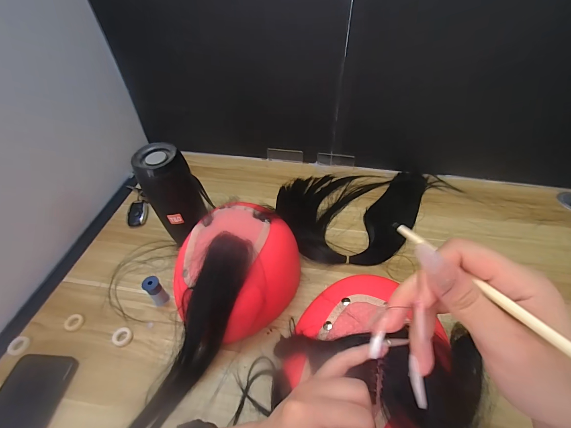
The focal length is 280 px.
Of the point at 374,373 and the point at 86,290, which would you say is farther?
the point at 86,290

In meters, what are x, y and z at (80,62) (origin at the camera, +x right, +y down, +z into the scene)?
(-0.343, -0.255, 0.467)

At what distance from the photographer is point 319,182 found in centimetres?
58.9

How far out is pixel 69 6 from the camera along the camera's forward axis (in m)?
0.433

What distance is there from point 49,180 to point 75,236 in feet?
0.368

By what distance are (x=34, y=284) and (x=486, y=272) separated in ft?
1.860

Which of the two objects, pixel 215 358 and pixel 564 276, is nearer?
pixel 215 358

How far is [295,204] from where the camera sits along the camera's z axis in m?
0.552

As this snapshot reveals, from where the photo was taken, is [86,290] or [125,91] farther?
[125,91]

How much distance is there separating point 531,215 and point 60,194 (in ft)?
2.743

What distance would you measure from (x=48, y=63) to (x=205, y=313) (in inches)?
17.03

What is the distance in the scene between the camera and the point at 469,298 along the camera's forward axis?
15.1cm

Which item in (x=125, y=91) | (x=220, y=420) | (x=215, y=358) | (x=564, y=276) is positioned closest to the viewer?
(x=220, y=420)

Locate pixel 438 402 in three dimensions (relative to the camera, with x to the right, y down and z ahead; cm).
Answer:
(14.3, 17.5, 26.0)

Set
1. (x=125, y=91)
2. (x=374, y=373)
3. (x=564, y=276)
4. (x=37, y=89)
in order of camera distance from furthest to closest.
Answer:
(x=125, y=91) → (x=564, y=276) → (x=37, y=89) → (x=374, y=373)

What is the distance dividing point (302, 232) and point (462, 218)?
1.003ft

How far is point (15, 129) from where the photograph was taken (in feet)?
1.218

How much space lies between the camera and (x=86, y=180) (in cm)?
51.0

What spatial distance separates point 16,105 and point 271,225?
370 millimetres

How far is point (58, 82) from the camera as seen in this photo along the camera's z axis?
16.97 inches

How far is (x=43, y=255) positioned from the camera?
43.6 centimetres

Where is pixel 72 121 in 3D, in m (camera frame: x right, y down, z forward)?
(-0.357, -0.156, 0.469)

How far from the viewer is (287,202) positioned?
55.3cm
